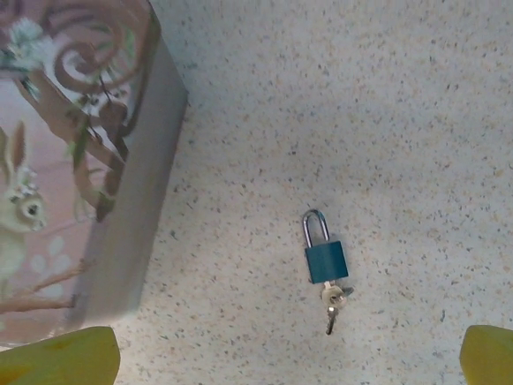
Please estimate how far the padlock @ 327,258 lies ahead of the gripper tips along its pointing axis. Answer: 12.4 centimeters
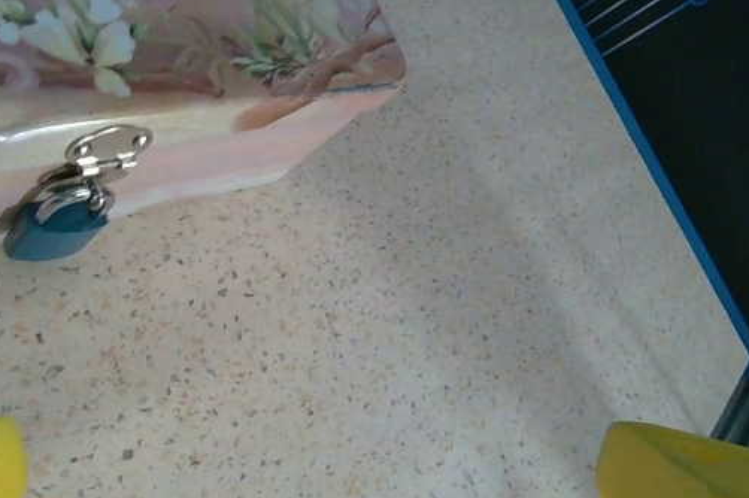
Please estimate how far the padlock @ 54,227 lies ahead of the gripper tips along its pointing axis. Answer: 8.3 centimeters
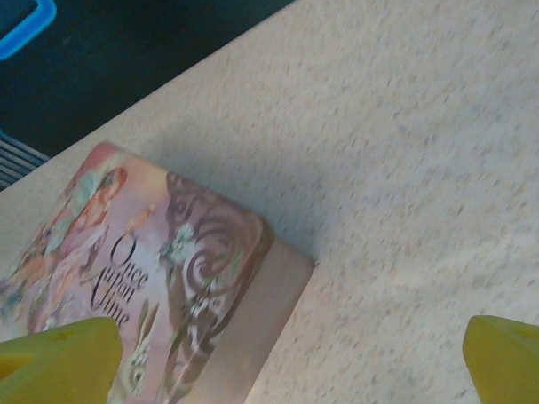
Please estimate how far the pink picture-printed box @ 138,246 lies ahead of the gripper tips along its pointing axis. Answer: 14.6 centimeters
